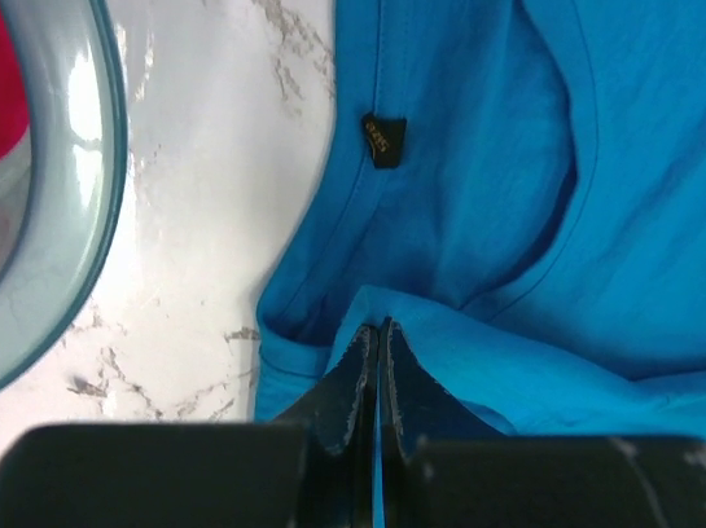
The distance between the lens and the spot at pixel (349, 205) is 18 cm.
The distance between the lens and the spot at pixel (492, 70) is 17 cm.
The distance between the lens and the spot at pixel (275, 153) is 17 cm.
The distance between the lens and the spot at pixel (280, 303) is 20 cm.
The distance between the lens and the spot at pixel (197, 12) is 15 cm.
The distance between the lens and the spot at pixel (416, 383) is 10 cm.
